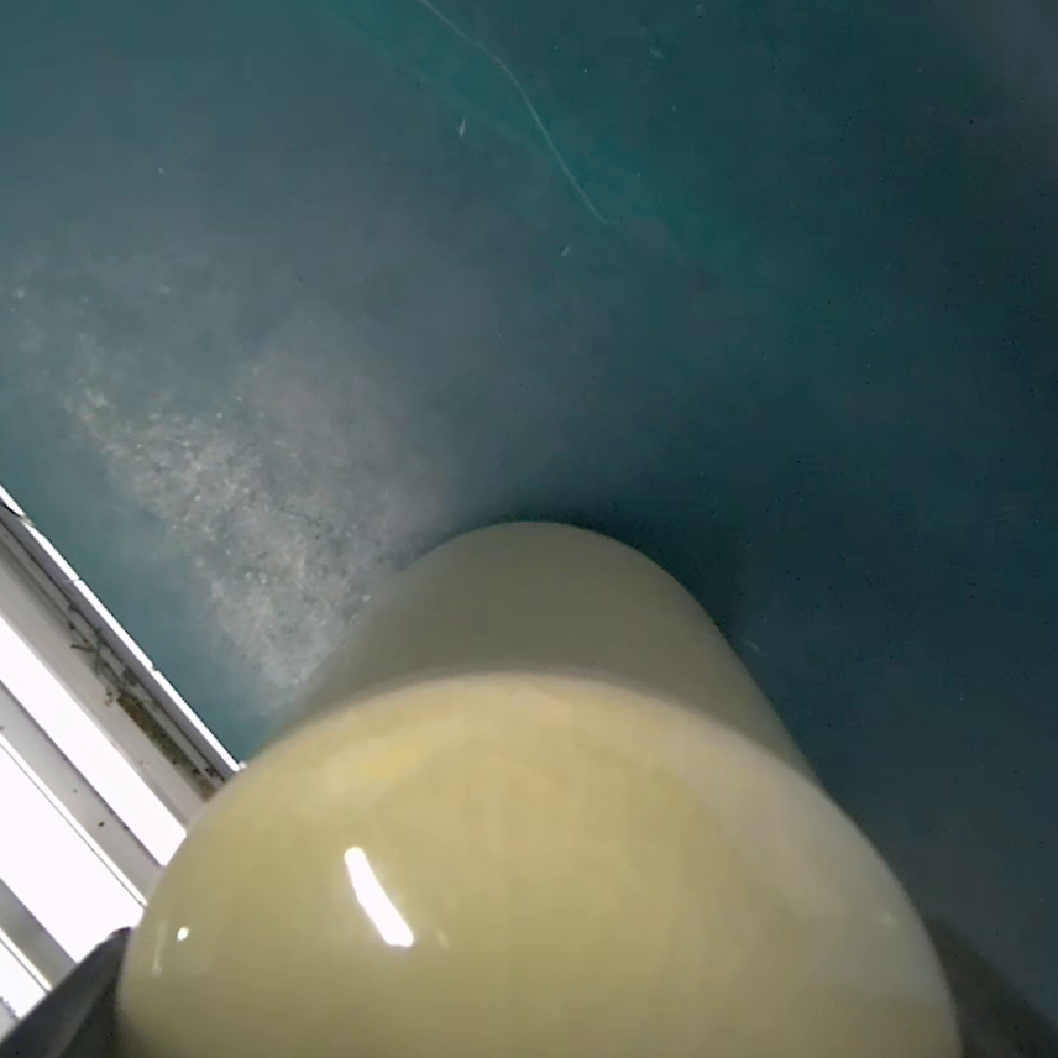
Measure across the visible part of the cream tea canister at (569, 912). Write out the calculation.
True span ~ 6.7 cm
Opposite edges: (146, 912), (916, 912)
Span in the image = 916 - 146 = 770 px
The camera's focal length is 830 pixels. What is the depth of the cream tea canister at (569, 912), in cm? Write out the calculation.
Depth = focal length * true span / span in the image = 830 * 6.7 / 770 = 7.2 cm
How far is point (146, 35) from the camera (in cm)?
16.0
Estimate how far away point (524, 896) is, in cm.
6.6
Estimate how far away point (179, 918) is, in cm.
7.2
